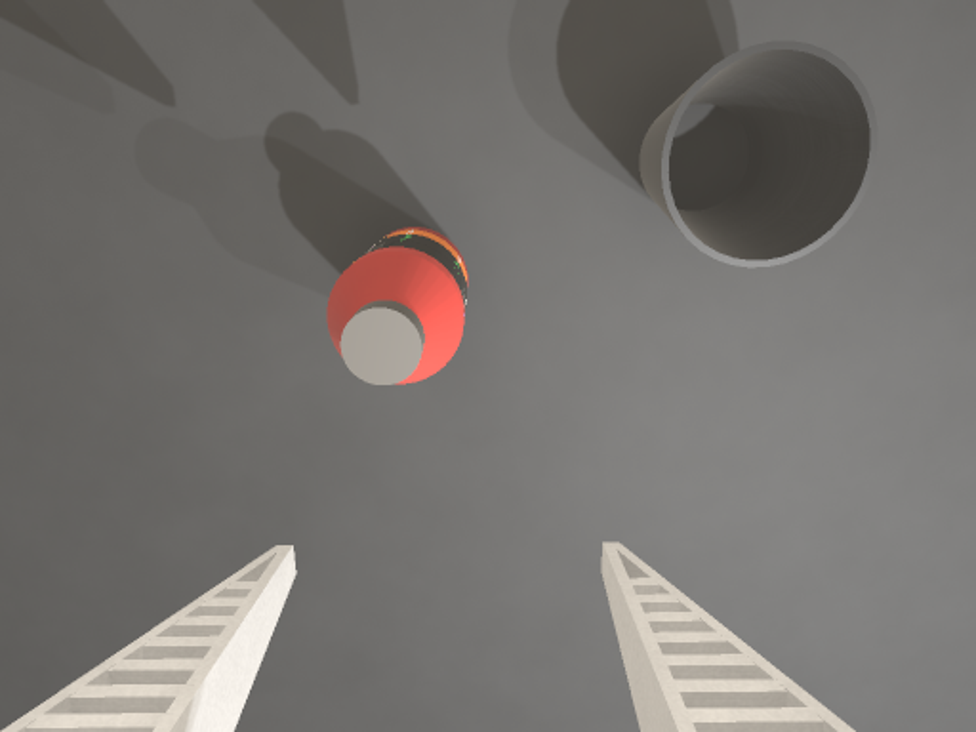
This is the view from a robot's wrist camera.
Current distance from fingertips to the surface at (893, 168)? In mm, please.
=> 335 millimeters
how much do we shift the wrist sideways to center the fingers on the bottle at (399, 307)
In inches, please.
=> 0.9 inches to the left
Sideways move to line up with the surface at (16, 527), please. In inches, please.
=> 11.5 inches to the left
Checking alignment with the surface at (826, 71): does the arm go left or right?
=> right
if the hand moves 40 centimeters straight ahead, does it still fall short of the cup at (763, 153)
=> no
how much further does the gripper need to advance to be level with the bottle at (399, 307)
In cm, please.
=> 9.4 centimeters
